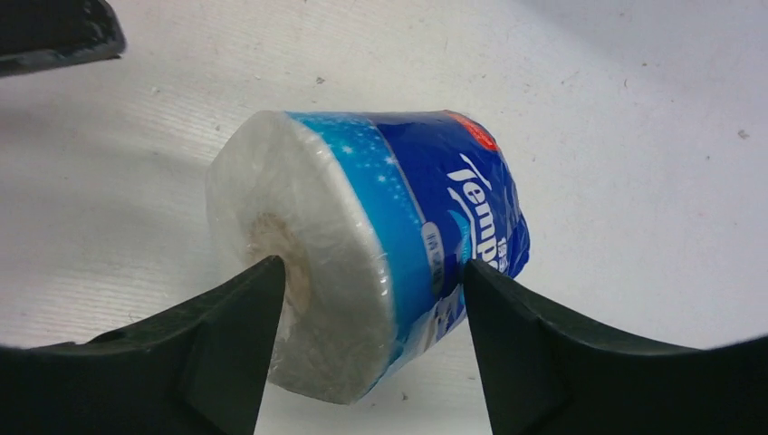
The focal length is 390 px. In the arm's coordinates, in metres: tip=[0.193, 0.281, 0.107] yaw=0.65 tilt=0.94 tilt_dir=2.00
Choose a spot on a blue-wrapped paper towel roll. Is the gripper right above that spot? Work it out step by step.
Blue-wrapped paper towel roll: at (371, 195)
Where the gripper would land: (373, 265)
Offset right in the image ~ -0.009 m
Offset up in the image ~ 0.023 m
Image right, in the arm's axes = (cos(yaw), sin(yaw)) = (cos(0.65), sin(0.65)) = (0.796, 0.605)
Image up, in the arm's axes = (-sin(yaw), cos(yaw)) = (-0.605, 0.796)
Move = offset right * image right + offset up * image up = -0.009 * (0.796, 0.605) + 0.023 * (-0.605, 0.796) = (-0.021, 0.013) m
Target = tip + move = (0.193, 0.281) + (-0.021, 0.013) = (0.172, 0.294) m
Length of the move = sqrt((-0.021)**2 + 0.013**2) = 0.025 m
Lined up (within 0.02 m)? 0.025 >= 0.02, so no
